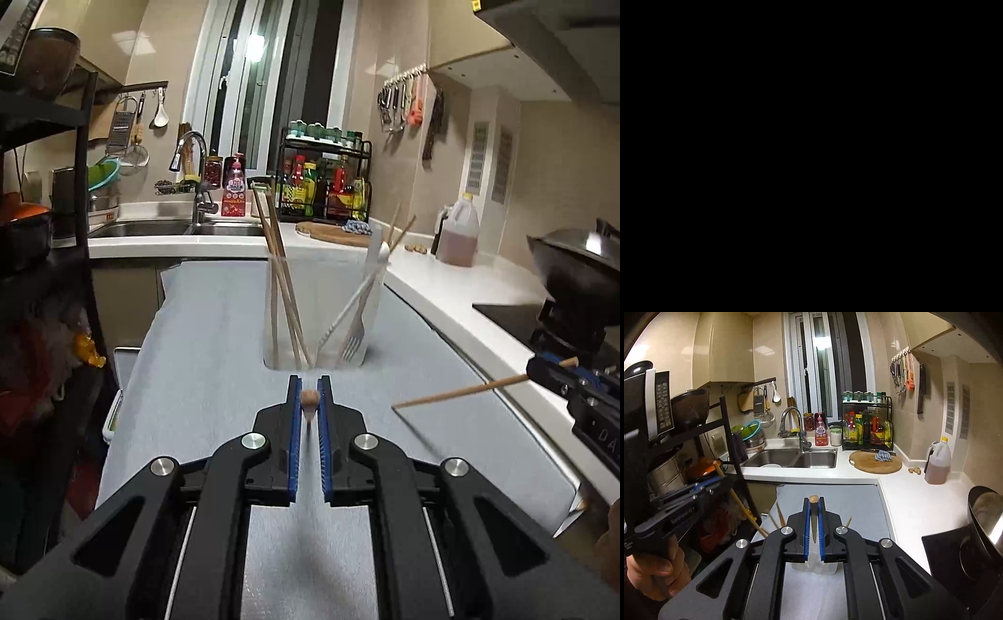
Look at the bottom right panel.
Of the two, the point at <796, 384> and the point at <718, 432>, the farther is the point at <796, 384>.
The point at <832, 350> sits 0.98 metres from the camera.
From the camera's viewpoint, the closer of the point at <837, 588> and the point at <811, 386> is the point at <837, 588>.
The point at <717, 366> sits 0.65 metres from the camera.
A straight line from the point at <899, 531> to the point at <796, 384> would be 1.36 metres long.
